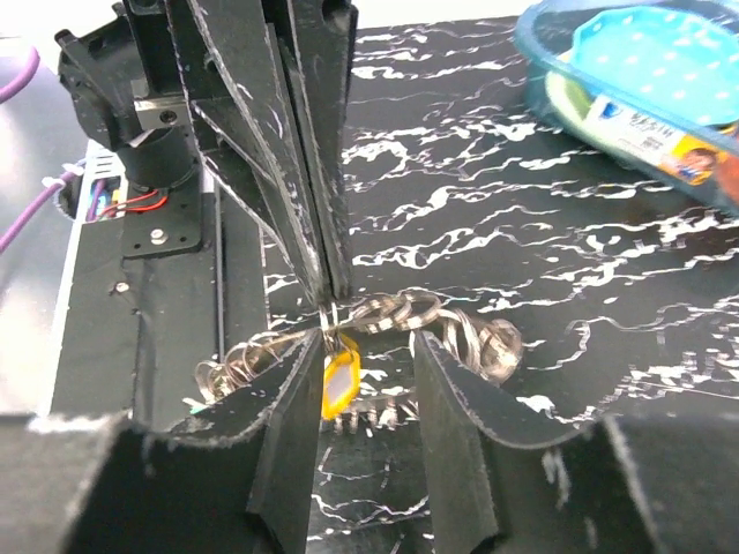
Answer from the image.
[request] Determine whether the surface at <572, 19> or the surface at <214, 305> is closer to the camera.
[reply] The surface at <214, 305>, it seems.
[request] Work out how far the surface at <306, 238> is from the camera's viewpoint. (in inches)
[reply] Roughly 5.1 inches.
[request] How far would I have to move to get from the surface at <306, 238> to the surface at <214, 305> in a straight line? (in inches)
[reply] Roughly 10.9 inches.
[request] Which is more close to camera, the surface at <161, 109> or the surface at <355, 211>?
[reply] the surface at <161, 109>
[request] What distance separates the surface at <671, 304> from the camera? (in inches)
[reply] Roughly 15.3 inches from the viewpoint.
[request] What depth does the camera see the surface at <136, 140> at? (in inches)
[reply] The depth is 14.2 inches.
